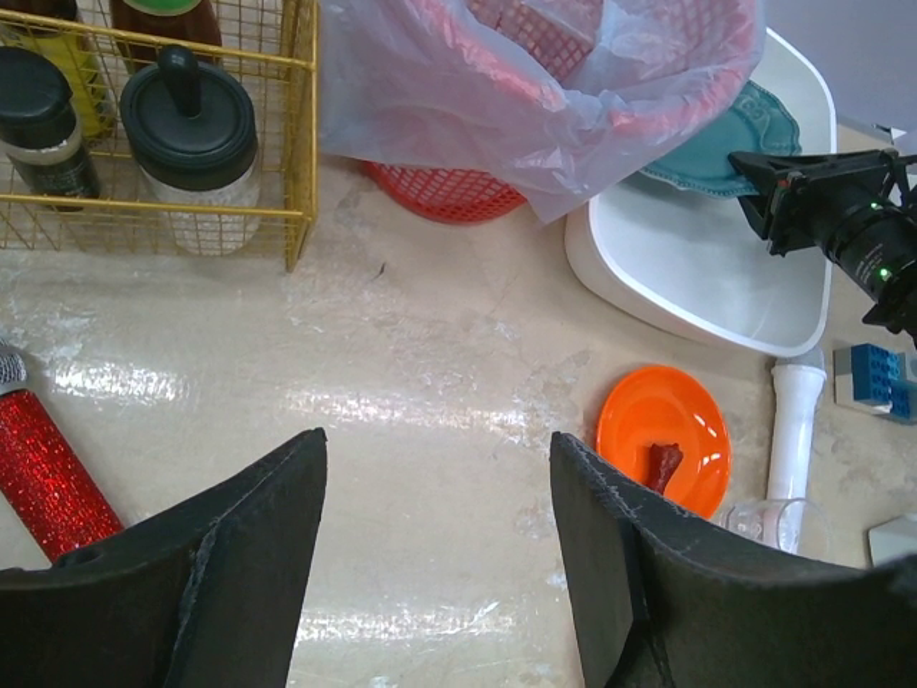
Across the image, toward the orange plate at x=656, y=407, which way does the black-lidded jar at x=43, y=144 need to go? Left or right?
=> right
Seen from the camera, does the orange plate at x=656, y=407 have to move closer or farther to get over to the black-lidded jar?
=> closer
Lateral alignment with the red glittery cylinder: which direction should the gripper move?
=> left
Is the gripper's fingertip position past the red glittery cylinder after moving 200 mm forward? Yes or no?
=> Yes
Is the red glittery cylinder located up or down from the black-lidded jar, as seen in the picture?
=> down
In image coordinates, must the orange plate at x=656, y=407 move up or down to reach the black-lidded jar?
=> up
